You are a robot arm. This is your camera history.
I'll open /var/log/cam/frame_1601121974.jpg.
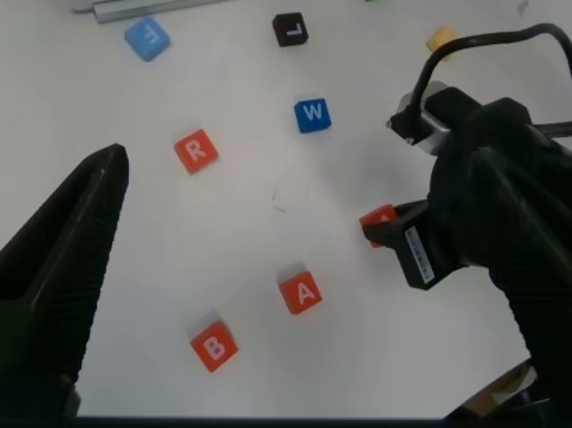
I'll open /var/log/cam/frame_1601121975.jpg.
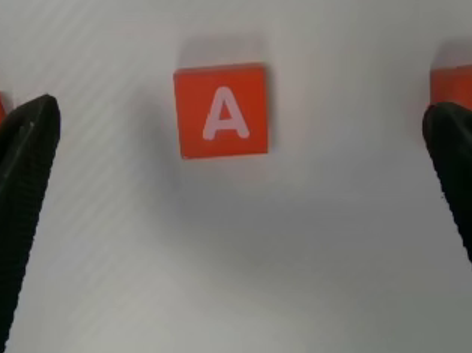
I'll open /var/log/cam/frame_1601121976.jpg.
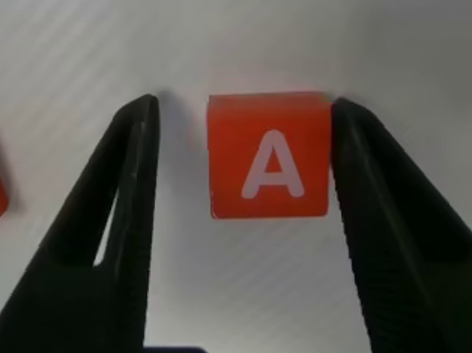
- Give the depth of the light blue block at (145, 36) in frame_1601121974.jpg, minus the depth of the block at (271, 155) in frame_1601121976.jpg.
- 29.4 cm.
